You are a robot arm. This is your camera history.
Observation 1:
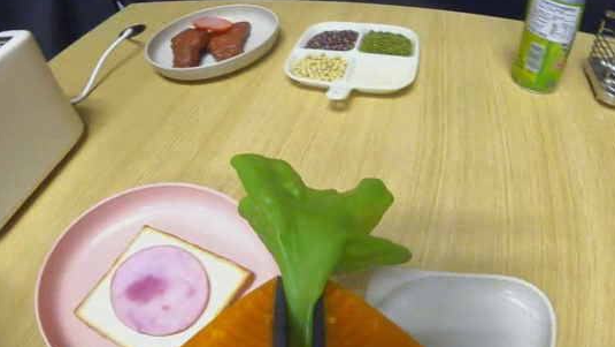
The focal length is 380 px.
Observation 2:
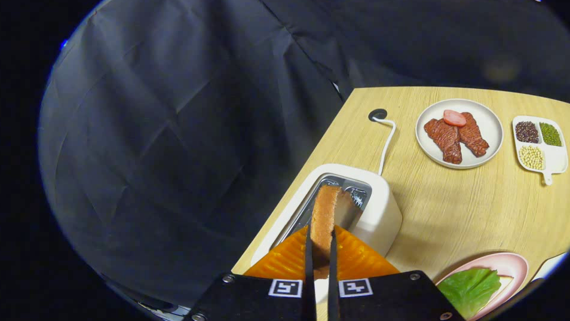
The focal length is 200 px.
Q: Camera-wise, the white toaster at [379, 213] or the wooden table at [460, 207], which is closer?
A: The white toaster is closer.
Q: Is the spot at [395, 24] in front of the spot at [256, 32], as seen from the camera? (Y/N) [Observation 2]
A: Y
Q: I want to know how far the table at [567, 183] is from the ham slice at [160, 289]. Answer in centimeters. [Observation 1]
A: That's roughly 34.2 centimetres.
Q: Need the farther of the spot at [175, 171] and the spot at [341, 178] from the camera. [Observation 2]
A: It's the spot at [175, 171].
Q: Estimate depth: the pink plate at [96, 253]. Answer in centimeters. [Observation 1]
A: Its depth is about 27.6 centimetres.
